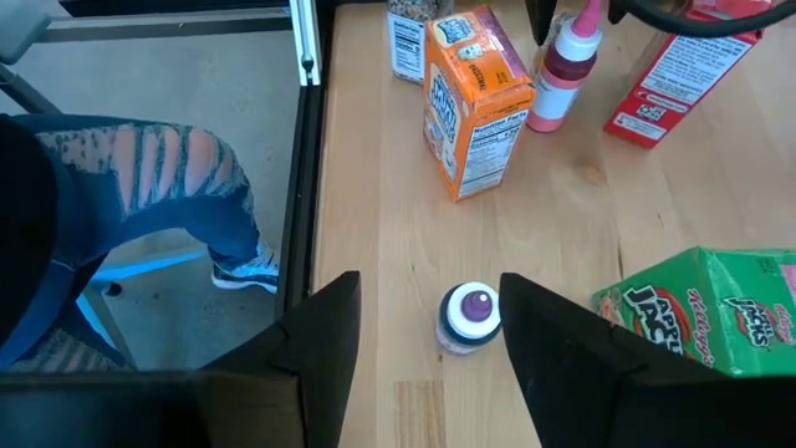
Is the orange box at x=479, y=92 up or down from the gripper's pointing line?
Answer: up
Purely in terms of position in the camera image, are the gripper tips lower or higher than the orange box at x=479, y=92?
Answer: lower
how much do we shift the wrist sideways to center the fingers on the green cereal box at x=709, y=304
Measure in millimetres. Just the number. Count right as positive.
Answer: 128
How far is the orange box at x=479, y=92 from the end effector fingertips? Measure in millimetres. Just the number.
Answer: 145
